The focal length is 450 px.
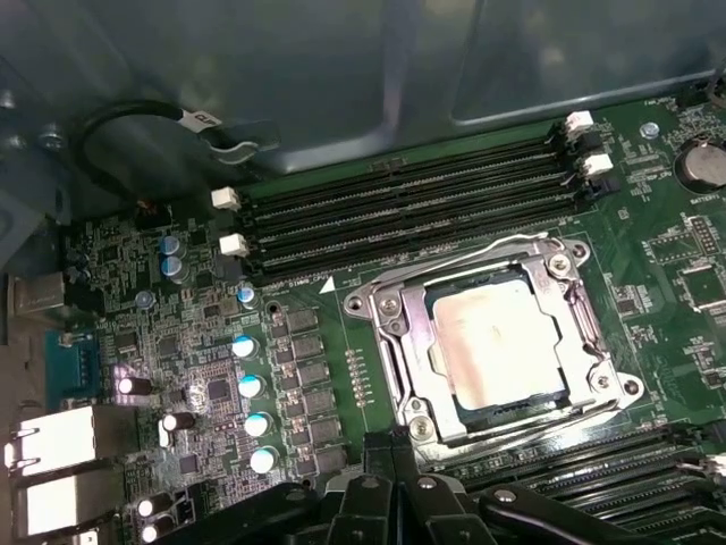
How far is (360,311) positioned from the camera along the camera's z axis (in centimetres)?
17.6

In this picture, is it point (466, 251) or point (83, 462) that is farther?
point (466, 251)

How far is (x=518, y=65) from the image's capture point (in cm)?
16.6

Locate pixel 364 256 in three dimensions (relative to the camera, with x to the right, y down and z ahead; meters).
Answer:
(0.002, -0.009, 0.183)

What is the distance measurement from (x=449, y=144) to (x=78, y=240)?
0.535 feet

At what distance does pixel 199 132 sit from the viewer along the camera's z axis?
6.26 inches

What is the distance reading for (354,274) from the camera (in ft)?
0.598

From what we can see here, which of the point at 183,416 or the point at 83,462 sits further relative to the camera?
the point at 183,416

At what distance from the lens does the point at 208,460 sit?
0.536ft

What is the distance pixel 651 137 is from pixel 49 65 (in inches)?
8.97

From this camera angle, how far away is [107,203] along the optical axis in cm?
18.2

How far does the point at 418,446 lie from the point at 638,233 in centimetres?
12.7

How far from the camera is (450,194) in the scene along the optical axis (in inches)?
7.51

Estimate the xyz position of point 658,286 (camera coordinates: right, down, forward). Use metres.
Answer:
(0.120, 0.004, 0.180)

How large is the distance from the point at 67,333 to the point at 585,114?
223mm

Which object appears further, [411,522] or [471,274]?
[471,274]

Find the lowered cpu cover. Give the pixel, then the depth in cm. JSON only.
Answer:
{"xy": [422, 329], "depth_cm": 16.9}

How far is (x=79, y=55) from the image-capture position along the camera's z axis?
4.74 inches
